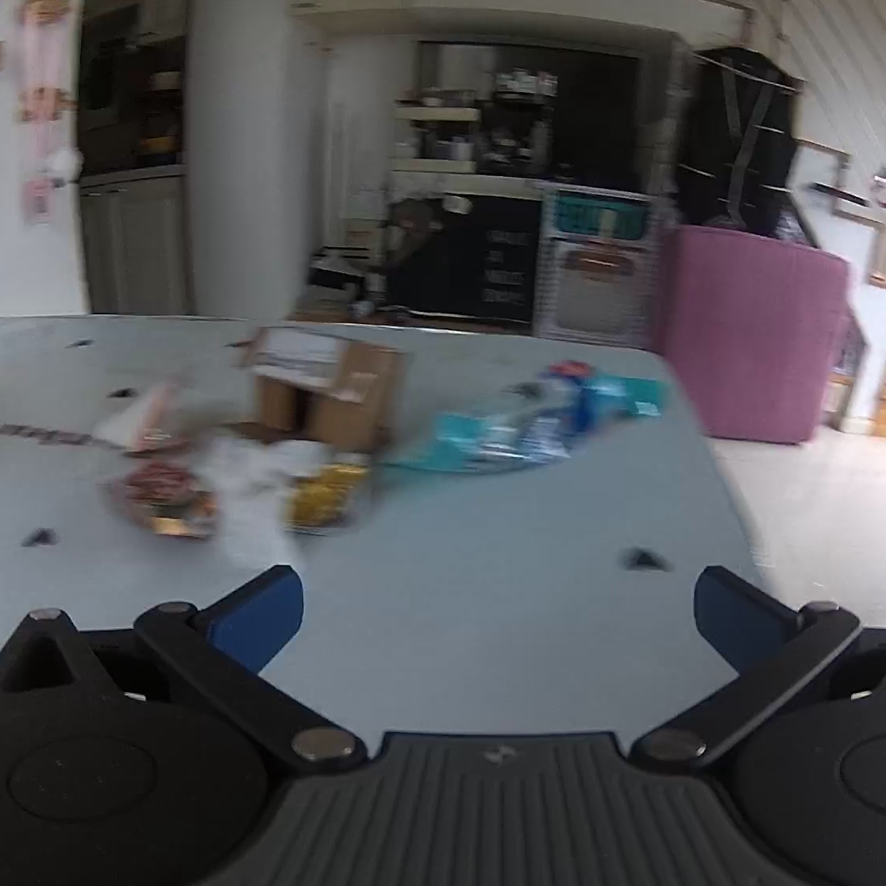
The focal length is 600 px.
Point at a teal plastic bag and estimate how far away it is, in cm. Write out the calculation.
Pixel: (524, 430)
Edge pixels: (510, 390), (543, 465)
Size in the image = sqrt((543 - 510)**2 + (465 - 390)**2) = 82 px
Physical size ~ 6.5 cm
Distance from the camera = focal length * physical size / size in the image = 600 * 6.5 / 82 = 47.6 cm
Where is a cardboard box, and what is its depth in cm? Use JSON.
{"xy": [329, 390], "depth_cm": 42.1}
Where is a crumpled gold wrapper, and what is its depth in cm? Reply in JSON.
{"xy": [327, 499], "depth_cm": 36.7}
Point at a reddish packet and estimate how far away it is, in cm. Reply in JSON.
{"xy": [163, 494], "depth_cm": 35.7}
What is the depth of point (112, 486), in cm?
39.3
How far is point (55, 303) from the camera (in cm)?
101.4
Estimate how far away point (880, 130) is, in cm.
174.9
